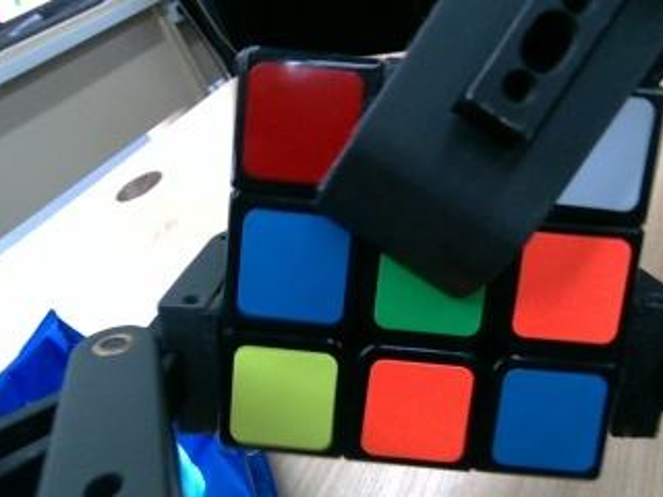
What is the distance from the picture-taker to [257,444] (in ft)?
0.24

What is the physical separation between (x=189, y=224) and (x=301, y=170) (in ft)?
1.01

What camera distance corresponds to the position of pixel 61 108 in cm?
145.7

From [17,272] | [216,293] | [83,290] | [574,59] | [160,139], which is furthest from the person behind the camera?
[160,139]

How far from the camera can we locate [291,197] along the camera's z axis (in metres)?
0.07

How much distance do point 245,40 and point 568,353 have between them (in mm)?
1403

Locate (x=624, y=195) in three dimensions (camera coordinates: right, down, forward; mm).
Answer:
(41, -7, 61)

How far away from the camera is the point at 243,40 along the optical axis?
1297mm

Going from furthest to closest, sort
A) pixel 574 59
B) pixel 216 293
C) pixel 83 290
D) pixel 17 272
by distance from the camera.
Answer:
1. pixel 17 272
2. pixel 83 290
3. pixel 216 293
4. pixel 574 59

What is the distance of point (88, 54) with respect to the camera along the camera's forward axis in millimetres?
1494

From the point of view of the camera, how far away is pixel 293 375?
7.0 centimetres

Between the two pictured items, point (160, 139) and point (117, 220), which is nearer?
point (117, 220)

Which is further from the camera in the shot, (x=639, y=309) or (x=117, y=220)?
(x=117, y=220)

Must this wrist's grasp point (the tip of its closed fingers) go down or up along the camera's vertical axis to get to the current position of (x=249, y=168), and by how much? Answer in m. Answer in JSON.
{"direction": "up", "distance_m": 0.018}

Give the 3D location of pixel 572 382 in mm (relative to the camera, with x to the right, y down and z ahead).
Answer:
(36, 20, 65)

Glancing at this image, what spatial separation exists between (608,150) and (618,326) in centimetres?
2.6

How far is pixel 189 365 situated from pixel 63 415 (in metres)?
0.02

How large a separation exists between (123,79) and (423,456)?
71.31 inches

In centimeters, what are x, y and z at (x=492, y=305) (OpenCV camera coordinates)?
(2.4, 0.8, 6.5)

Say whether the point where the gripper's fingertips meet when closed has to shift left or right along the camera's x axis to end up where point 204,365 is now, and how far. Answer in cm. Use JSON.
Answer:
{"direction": "left", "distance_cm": 3.6}

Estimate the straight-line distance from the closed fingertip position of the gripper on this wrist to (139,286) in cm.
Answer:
24.7

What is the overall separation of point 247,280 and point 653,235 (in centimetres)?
20.3

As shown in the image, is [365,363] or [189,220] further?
[189,220]

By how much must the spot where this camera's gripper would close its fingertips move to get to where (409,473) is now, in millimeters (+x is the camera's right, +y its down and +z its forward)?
(13, 74, 47)

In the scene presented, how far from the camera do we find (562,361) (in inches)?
2.55

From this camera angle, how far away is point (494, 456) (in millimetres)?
69

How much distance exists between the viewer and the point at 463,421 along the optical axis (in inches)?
2.67
